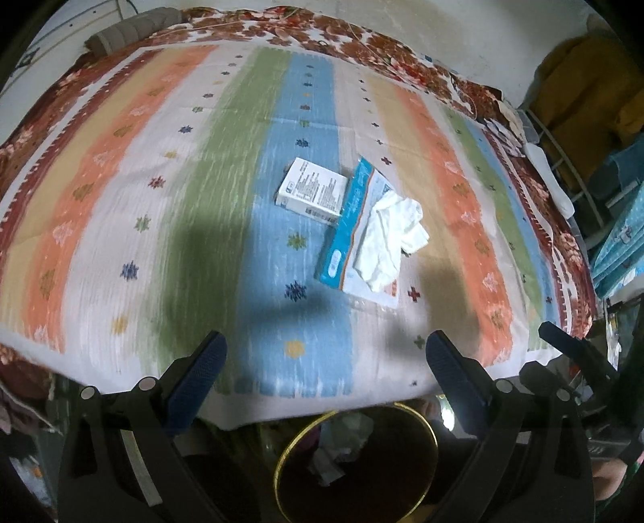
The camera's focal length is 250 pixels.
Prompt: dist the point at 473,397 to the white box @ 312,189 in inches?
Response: 10.7

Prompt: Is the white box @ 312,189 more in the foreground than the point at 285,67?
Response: yes

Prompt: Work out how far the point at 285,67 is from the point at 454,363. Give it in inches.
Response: 26.3

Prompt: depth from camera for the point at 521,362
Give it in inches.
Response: 13.5

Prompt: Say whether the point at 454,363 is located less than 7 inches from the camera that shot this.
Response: yes

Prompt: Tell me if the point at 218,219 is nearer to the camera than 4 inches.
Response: no

